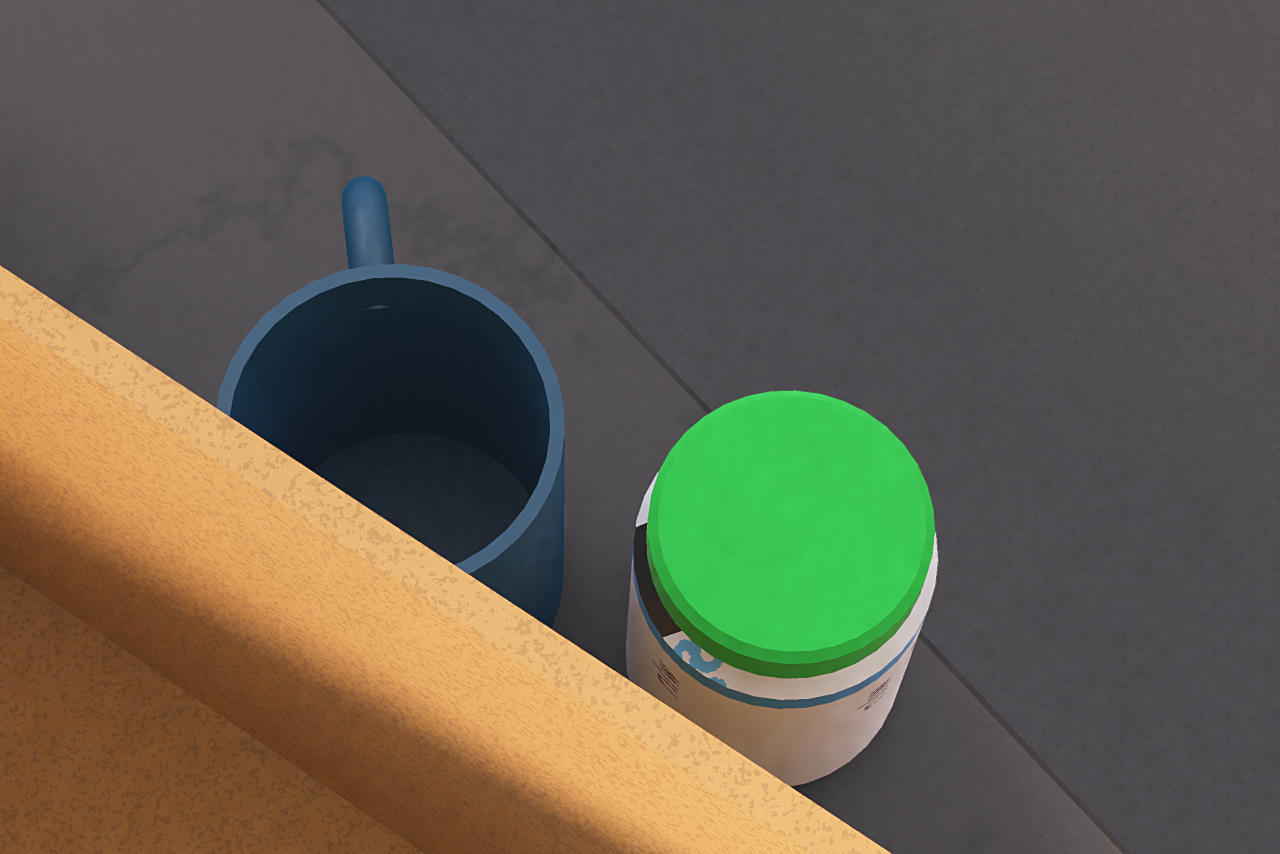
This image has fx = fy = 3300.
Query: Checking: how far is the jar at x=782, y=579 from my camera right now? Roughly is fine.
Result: Around 26 inches.
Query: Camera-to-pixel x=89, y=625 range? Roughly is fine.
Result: Close to 30 inches.
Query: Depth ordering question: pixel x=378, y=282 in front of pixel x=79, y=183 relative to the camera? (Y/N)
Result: Y
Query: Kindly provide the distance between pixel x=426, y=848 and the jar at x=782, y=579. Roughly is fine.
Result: Somewhere around 5 inches.
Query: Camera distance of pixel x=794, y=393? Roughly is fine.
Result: 27 inches from the camera.
